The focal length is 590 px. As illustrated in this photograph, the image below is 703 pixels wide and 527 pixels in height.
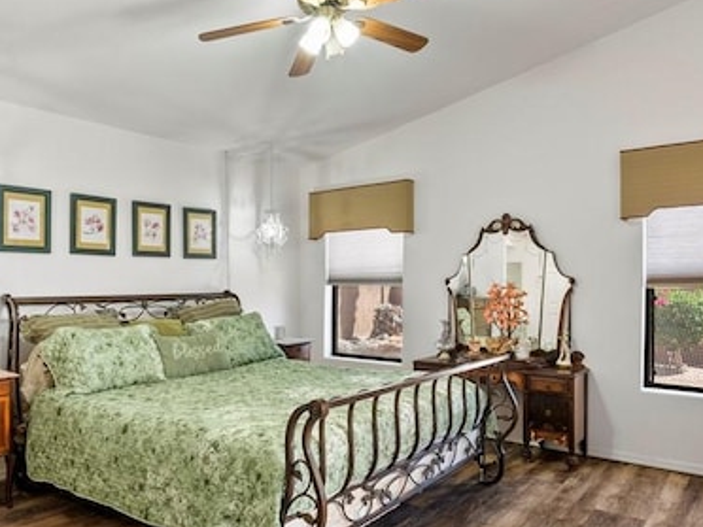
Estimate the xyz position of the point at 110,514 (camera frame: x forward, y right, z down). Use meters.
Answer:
(3.23, -1.39, 1.44)

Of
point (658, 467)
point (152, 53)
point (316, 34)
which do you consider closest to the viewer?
point (316, 34)

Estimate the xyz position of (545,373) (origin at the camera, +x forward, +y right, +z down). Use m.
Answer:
(4.44, 1.39, 0.81)

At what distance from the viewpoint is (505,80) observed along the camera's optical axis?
199 inches

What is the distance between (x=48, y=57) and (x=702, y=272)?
14.7ft

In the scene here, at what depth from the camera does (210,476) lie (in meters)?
2.47

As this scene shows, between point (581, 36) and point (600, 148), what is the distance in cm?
82

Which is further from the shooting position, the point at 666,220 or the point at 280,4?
the point at 666,220

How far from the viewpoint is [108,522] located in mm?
3158

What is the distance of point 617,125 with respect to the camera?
4590 millimetres

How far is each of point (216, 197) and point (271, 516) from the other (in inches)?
147

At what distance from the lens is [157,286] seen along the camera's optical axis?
488 cm

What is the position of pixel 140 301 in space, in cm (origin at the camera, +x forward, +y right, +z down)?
(465, -172, 31)

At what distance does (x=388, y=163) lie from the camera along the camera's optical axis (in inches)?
225

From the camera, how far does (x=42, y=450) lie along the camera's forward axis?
130 inches

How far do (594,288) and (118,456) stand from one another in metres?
3.60

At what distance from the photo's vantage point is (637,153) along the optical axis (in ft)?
14.6

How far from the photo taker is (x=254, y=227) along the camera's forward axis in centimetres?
584

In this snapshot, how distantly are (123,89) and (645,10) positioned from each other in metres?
3.65

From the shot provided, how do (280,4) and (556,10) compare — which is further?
(556,10)

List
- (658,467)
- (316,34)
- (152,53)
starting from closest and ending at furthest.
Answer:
(316,34), (152,53), (658,467)

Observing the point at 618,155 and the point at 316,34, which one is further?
the point at 618,155

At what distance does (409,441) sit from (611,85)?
3.16m
